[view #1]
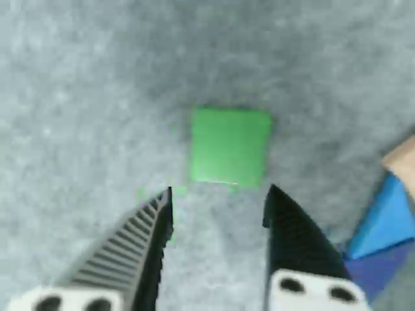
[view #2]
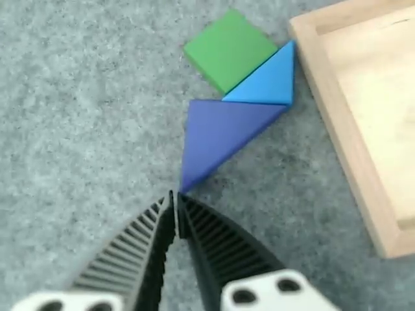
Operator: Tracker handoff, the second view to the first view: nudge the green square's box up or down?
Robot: Down.
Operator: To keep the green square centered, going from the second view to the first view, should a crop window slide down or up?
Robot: Down.
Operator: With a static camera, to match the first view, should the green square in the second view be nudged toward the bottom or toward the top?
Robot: Toward the bottom.
